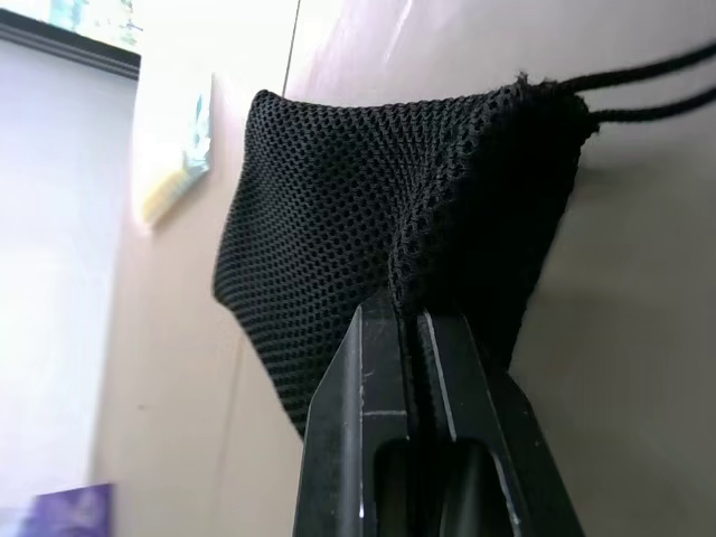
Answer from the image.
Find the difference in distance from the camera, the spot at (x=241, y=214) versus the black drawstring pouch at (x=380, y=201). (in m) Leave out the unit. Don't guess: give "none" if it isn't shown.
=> 0.052
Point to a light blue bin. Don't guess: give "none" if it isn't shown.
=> none
